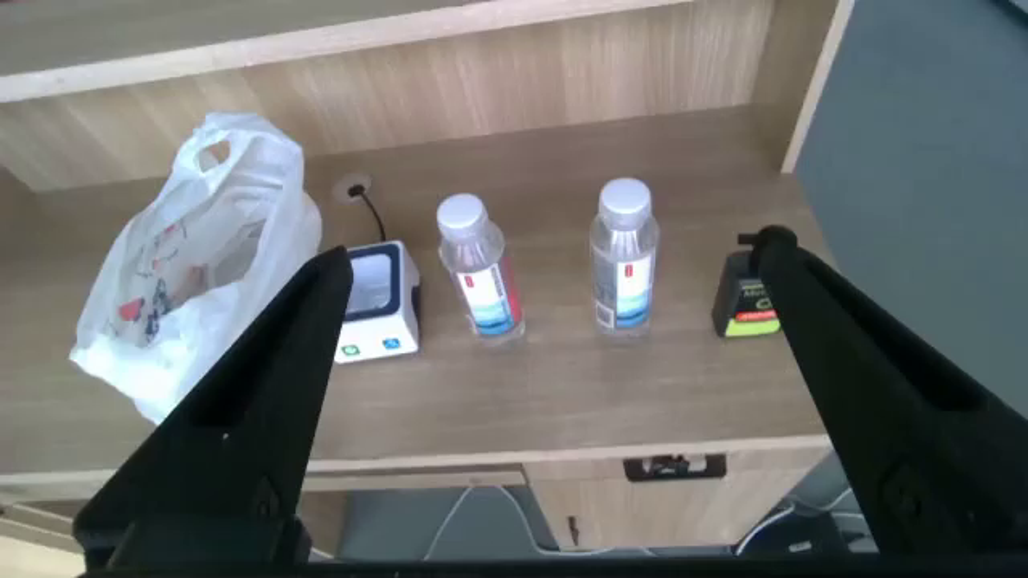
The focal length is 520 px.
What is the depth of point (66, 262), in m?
0.73
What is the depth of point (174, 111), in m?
0.68
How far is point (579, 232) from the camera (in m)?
0.61
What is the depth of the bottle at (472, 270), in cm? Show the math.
True span ≈ 4.7 cm
Edges: (451, 276), (506, 262)
Span in pixels = √((506 - 451)² + (276 - 262)²) = 57 px
Distance = focal length · true span / span in pixels = 520 · 4.7 / 57 = 42.9 cm
